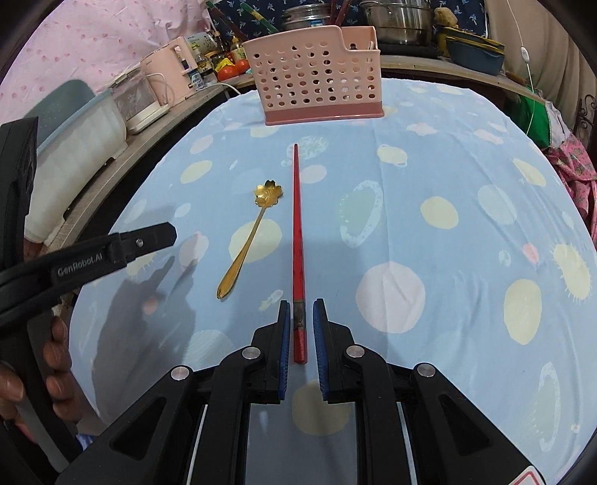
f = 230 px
the spot at pixel (232, 273) depth from viewpoint - 174 mm.
the spot at pixel (134, 235) camera distance - 136 mm.
true distance the spot at pixel (311, 226) to the spot at pixel (434, 185) - 121 mm.
depth to the spot at pixel (201, 272) - 183 mm.
distance from camera to the spot at pixel (237, 234) - 200 mm.
straight-line distance the spot at pixel (201, 272) to the spot at pixel (232, 273) - 33 mm.
